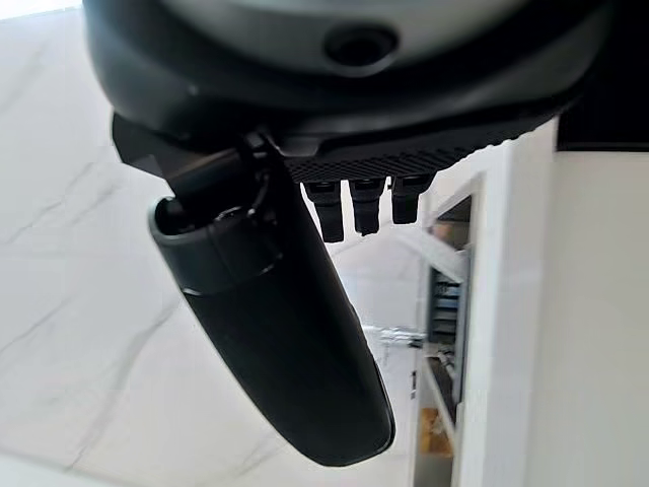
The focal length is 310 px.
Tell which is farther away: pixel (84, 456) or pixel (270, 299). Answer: It would be pixel (84, 456).
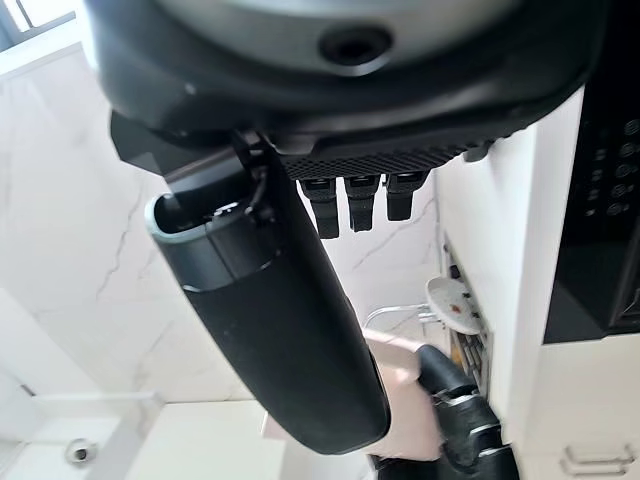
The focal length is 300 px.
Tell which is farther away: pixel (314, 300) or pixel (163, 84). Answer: It would be pixel (314, 300).
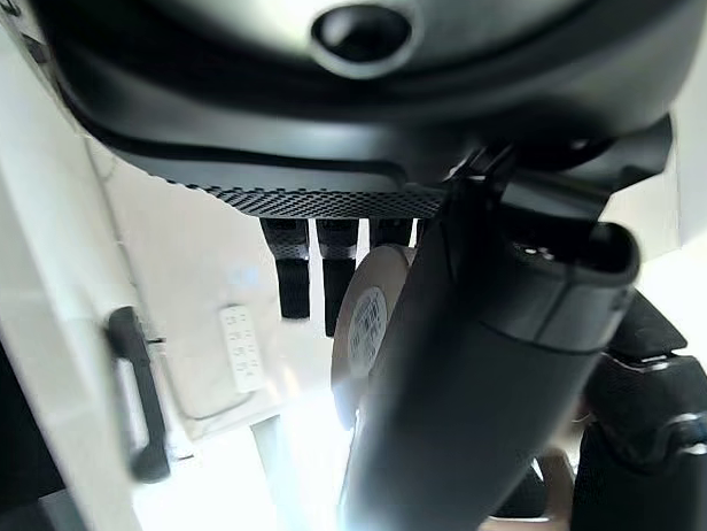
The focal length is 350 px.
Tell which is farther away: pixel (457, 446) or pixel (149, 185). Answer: It would be pixel (149, 185).
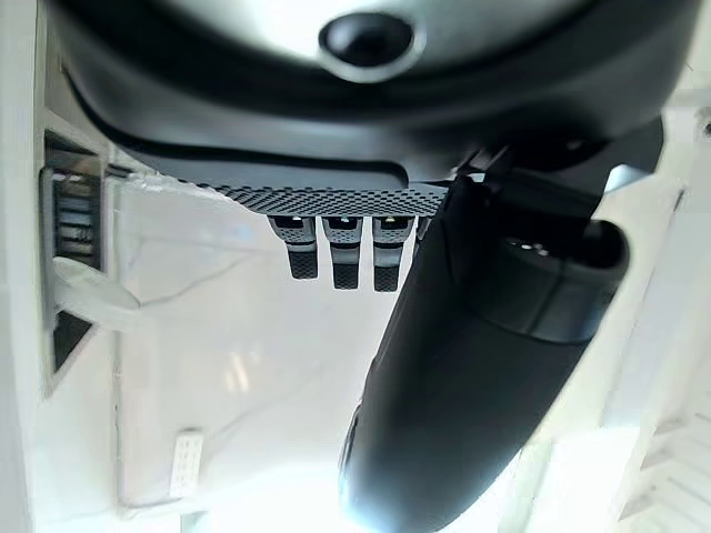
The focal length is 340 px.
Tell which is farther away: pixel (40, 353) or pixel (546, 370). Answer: It would be pixel (40, 353).
